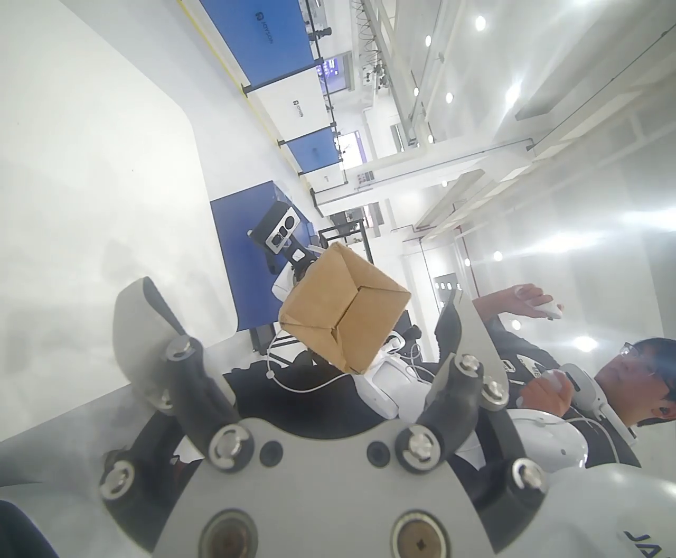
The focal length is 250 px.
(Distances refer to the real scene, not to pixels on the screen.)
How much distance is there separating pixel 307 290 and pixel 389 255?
7.438 metres

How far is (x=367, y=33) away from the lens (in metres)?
4.887

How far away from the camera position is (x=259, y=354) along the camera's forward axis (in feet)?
7.005

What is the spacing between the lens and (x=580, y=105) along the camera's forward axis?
393.4 cm

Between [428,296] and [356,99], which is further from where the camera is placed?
[428,296]

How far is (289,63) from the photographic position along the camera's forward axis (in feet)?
10.215

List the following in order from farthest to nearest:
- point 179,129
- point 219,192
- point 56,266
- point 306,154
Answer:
point 306,154, point 219,192, point 179,129, point 56,266

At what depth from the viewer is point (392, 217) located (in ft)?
25.058

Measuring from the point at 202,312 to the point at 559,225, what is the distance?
6331 mm

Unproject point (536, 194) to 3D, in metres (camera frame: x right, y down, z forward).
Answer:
(4.353, -1.760, 5.079)

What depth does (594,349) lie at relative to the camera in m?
4.121

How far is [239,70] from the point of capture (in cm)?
309.3

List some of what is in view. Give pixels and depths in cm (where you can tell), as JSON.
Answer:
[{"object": "carton", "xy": [342, 312]}, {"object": "blue panels", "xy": [253, 43], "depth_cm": 276.7}]

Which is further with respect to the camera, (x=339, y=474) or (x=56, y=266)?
(x=56, y=266)

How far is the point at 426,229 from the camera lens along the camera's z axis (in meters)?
7.677

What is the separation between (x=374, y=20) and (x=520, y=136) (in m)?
3.788

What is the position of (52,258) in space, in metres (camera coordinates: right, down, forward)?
(-0.321, -0.024, 0.272)

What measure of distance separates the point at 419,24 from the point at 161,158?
6.587m
